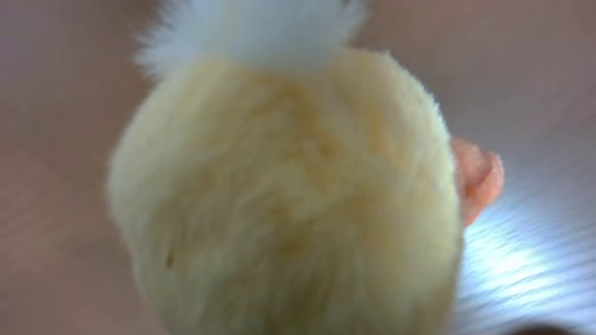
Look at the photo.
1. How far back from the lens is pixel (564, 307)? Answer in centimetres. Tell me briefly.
Pixel (564, 307) is at a depth of 16 centimetres.
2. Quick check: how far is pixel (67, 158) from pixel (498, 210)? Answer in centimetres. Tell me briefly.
A straight line from pixel (67, 158) to pixel (498, 210) would be 25 centimetres long.
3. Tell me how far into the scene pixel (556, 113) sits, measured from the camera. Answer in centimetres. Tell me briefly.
The camera sees pixel (556, 113) at a depth of 14 centimetres.
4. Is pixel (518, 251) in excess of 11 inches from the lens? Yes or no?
No
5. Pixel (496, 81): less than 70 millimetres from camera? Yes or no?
No
